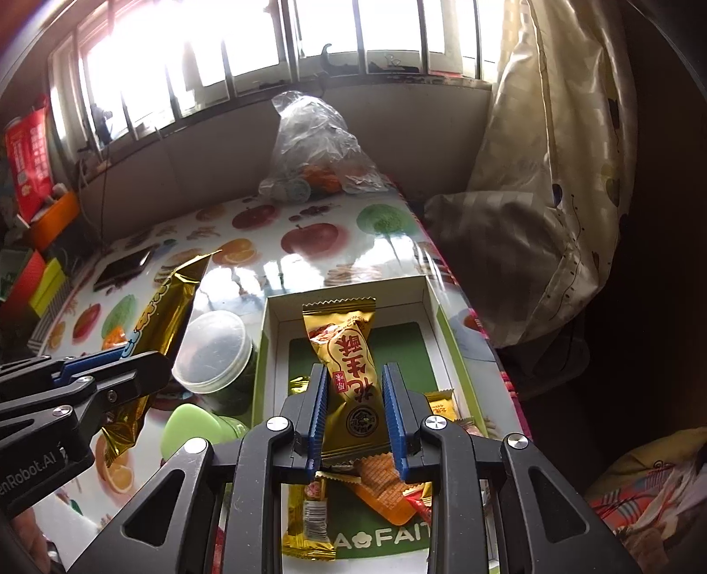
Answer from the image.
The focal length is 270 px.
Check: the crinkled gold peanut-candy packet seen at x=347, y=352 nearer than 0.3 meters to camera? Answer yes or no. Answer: yes
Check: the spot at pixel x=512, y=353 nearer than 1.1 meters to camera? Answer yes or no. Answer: yes
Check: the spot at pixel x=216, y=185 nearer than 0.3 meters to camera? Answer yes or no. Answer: no
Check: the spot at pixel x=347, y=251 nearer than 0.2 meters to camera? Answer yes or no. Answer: no
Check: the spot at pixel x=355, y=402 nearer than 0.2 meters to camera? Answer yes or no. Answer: yes
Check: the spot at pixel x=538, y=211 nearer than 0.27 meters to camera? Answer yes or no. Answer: no
